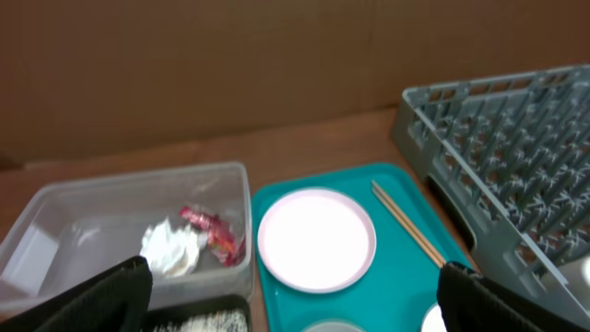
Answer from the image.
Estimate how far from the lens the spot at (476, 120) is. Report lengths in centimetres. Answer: About 64.4 centimeters
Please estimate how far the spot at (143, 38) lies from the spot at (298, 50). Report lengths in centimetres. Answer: About 28.0 centimeters
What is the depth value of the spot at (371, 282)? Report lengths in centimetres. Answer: About 44.0 centimeters
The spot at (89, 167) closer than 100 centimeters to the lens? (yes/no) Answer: Yes
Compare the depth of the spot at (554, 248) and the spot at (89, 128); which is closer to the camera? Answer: The spot at (554, 248)
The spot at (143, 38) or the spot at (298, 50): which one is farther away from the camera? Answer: The spot at (298, 50)
